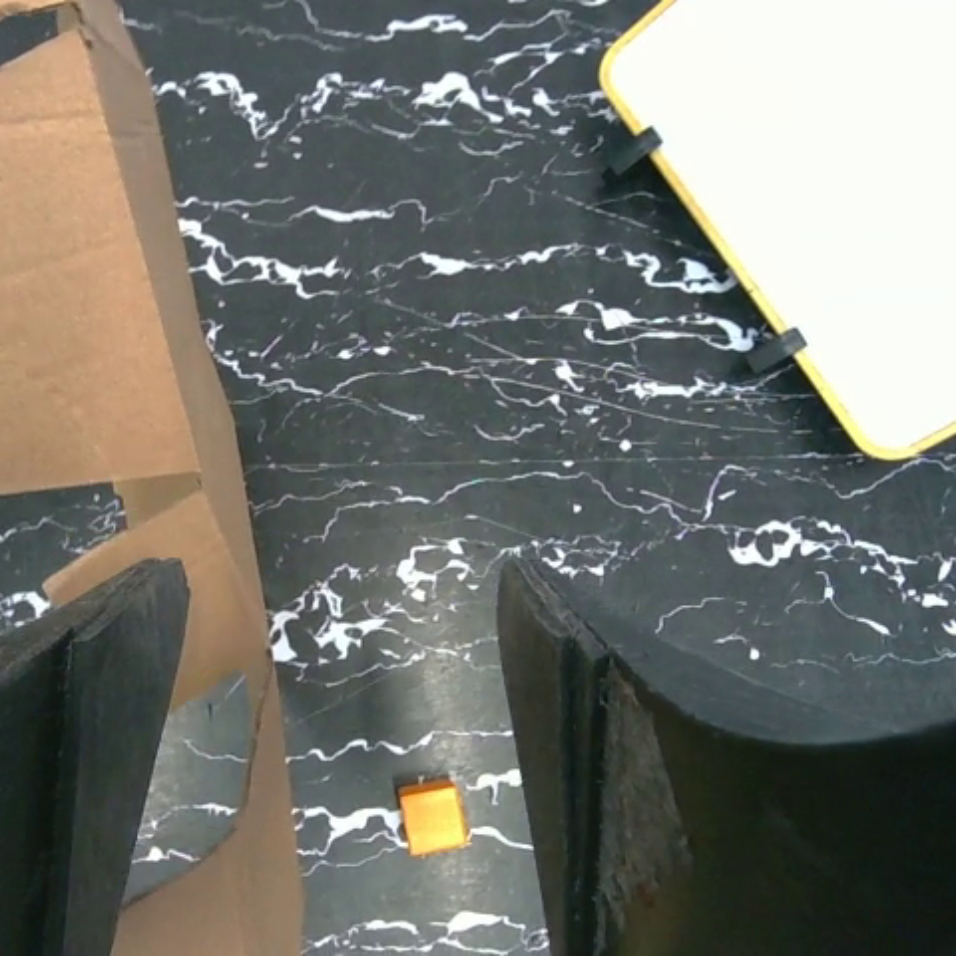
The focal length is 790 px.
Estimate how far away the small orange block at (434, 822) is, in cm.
37.8
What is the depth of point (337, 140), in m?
0.501
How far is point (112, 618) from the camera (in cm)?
11.2
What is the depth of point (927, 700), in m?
0.430
